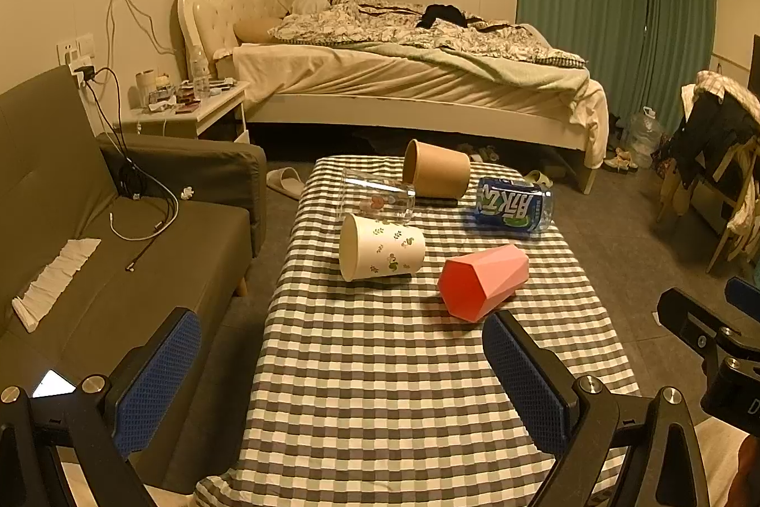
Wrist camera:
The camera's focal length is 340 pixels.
Q1. Relative to the brown paper cup at (435, 170), where is the blue bottle at (513, 206) along the camera's left/right, up/down and forward/back axes? (Unit: m)
A1. Right by 0.099 metres; down by 0.050 metres; back by 0.048 metres

Q2. For grasp planning: is the width of the brown paper cup more than 0.04 metres? True or false?
A2. True

